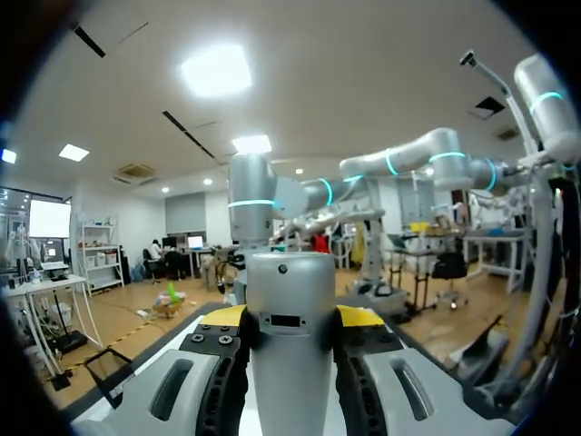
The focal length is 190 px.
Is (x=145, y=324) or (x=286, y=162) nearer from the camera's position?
(x=145, y=324)

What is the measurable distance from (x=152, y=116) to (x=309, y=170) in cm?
368.8

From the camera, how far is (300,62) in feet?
4.593

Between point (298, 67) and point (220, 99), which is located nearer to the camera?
point (298, 67)

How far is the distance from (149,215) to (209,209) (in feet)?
6.324

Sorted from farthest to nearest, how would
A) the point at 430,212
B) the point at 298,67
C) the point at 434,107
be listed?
the point at 430,212 > the point at 434,107 > the point at 298,67

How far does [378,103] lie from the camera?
2.053m

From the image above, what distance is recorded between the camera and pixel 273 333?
0.279ft

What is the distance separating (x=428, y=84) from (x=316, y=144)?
2.328 meters

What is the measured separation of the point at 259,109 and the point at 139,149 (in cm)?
220.0

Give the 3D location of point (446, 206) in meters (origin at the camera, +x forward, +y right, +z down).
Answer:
(3.635, 3.700, -0.442)

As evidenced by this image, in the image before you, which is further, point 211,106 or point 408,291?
point 408,291

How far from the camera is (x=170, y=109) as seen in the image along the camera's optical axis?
1692 millimetres

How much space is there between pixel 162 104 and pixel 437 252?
11.869 ft

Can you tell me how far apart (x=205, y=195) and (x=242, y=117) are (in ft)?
10.648

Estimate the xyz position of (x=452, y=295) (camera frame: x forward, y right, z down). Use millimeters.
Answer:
(1678, 1966, 887)

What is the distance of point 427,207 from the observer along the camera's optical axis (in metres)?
4.158

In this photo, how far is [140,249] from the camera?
3957 millimetres

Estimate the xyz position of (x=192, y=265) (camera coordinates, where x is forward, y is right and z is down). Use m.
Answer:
(4.511, -2.702, 1.086)

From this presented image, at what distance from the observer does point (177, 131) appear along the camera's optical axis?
2213mm

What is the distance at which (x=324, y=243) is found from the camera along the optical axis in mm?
4375

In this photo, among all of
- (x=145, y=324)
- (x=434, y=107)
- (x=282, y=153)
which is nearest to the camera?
(x=145, y=324)

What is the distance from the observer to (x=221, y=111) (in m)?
2.053
